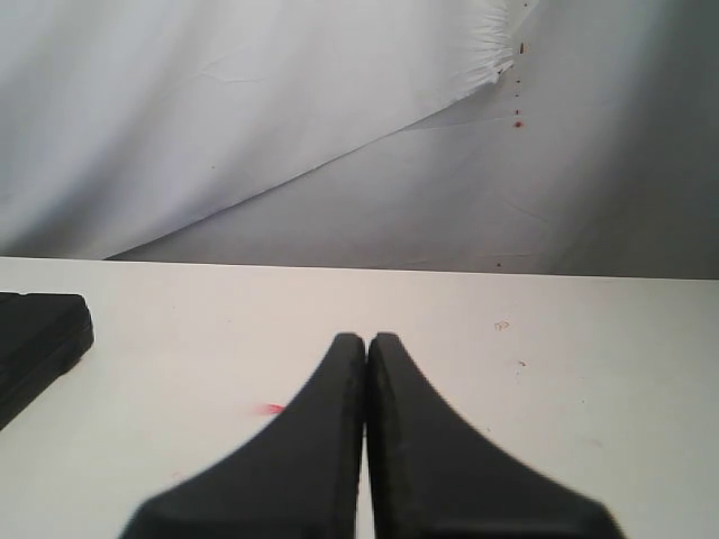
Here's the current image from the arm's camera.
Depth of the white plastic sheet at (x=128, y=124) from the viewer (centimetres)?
92.4 cm
